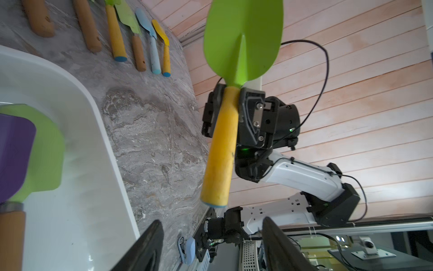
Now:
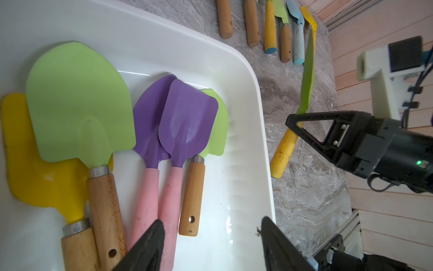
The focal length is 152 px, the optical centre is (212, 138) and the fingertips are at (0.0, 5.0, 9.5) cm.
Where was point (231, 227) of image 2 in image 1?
[92, 263]
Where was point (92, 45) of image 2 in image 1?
out of view
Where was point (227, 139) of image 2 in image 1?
[64, 165]
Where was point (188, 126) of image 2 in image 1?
out of view
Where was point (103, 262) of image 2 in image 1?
out of view
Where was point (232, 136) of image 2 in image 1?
[73, 159]
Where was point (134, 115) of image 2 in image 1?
out of view
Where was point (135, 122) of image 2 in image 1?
out of view
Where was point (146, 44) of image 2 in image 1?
out of view
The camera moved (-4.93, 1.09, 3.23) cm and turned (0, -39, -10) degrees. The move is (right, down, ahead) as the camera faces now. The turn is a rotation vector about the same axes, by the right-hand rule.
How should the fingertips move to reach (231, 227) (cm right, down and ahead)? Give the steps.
Match in image 1: (92, 263)
Lens distortion: small
Corrected for the turn = (92, 263) rotated by (0, 39, 10) degrees = (200, 223)
Disparity in x = 200 - 231 = -31 px
Pixels from centre = 200 - 212 = -12 px
Depth = (focal length * move right - pixels from centre * move ahead) / disparity = (152 * (-4.93) - (-12) * 3.23) / (-31) = (-749.36 - (-38.76)) / (-31) = -710.6 / (-31) = 22.9 cm
Right of the camera ≈ 2.8 cm
Down from the camera ≈ 12.6 cm
From the fingertips = (right, down, depth) - fingertips = (2.8, 12.6, 22.9) - (0.0, 5.0, 9.5) = (2.8, 7.6, 13.4) cm
Would the fingertips close on that exact spot? no
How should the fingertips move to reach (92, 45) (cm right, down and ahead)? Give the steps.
Match in image 1: out of view, so can't triangulate
Depth ≈ 14.0 cm
Right of the camera ≈ -11.1 cm
Down from the camera ≈ -8.1 cm
From the fingertips = (right, down, depth) - fingertips = (-11.1, -8.1, 14.0) - (0.0, 5.0, 9.5) = (-11.1, -13.1, 4.5) cm
Would the fingertips close on that exact spot? no
